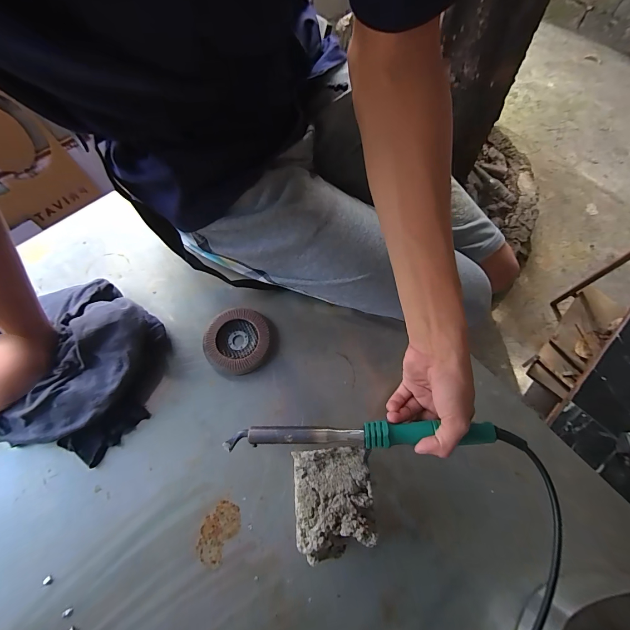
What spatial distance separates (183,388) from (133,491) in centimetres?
12.8

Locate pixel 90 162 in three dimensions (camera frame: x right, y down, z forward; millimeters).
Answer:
(-757, -514, 1101)

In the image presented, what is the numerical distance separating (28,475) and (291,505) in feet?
1.064

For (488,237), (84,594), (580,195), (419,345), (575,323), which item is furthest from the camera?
(580,195)

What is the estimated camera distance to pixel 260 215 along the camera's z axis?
366 millimetres

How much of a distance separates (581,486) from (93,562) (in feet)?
1.855

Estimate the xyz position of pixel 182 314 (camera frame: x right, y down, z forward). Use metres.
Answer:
(-0.191, -0.001, 0.468)

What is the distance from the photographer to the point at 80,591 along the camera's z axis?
35.4cm

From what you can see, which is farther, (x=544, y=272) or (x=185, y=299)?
(x=544, y=272)

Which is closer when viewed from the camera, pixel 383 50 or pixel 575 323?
pixel 383 50

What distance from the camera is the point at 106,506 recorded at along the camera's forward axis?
0.385m

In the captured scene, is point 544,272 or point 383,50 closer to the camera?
point 383,50

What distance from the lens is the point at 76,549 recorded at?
37.0cm

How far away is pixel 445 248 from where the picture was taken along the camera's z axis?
28.6cm

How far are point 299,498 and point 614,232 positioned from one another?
6.292 ft

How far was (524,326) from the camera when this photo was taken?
51.08 inches

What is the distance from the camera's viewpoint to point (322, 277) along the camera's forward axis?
0.399 m

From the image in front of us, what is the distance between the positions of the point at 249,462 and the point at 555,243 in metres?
1.630

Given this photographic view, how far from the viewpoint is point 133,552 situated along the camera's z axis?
36.7cm

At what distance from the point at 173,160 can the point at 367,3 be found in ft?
0.725

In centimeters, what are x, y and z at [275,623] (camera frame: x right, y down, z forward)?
(-4.0, 31.8, 33.6)

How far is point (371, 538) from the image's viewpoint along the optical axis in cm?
31.3

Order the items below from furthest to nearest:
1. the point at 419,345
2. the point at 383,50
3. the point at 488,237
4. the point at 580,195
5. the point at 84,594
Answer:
the point at 580,195
the point at 488,237
the point at 84,594
the point at 419,345
the point at 383,50
